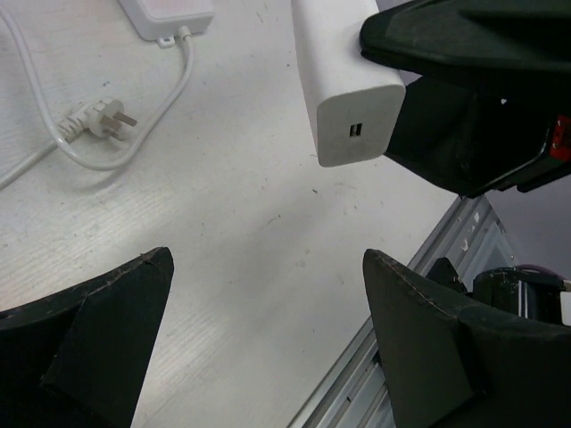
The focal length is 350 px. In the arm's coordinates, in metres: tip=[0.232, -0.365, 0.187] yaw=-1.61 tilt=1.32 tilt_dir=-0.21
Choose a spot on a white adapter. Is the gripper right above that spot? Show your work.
White adapter: pixel (157, 20)
Spot straight below the gripper: (154, 303)
Error right in the picture ≈ -0.045 m
Error up in the picture ≈ 0.245 m
Picture right, in the arm's axes = (cos(yaw), sin(yaw)) = (cos(-1.61), sin(-1.61)) = (-0.039, -0.999)
Picture up, in the arm's axes = (-sin(yaw), cos(yaw)) = (0.999, -0.039)
Move = error right × picture right + error up × picture up = -0.045 × (-0.039, -0.999) + 0.245 × (0.999, -0.039) = (0.247, 0.035) m
Goal = tip + move = (0.232, -0.365) + (0.247, 0.035) = (0.479, -0.330) m
Length of the move = √(0.247² + 0.035²) = 0.249 m
Lined up (within 0.02 m)? 0.249 ≥ 0.02, so no
